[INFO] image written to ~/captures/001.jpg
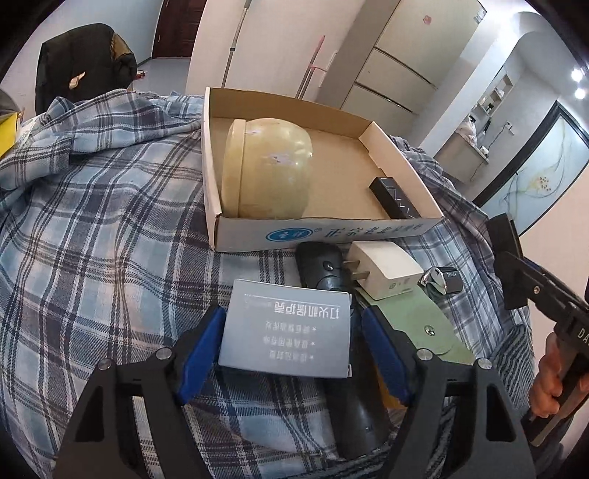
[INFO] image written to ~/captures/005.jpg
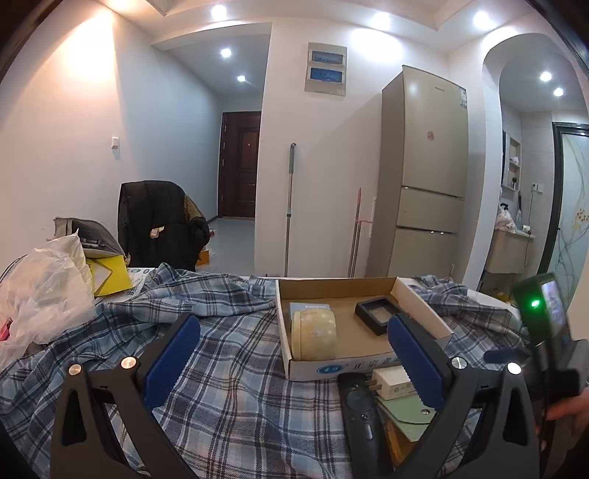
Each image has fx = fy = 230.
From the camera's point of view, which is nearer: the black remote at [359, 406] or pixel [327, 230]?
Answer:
the black remote at [359, 406]
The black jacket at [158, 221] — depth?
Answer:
124.7 centimetres
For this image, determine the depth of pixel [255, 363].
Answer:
25.3 centimetres
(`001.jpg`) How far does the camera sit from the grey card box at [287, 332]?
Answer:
10.4 centimetres
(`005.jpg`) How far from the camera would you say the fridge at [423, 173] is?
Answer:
116.0 centimetres
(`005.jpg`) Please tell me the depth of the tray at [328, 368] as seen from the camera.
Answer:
22.4 centimetres
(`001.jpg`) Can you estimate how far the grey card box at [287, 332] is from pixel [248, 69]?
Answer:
162.5 centimetres
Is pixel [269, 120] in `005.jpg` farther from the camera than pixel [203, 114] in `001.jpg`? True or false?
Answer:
true
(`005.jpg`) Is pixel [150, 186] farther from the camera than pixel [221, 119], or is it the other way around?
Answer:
pixel [221, 119]
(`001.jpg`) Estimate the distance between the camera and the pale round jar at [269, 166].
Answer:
10.8 centimetres
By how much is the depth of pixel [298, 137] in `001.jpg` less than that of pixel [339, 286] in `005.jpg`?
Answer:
28.5 centimetres
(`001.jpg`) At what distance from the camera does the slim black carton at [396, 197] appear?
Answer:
23.3 centimetres
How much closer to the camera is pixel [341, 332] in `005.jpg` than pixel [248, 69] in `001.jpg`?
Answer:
80.6 centimetres
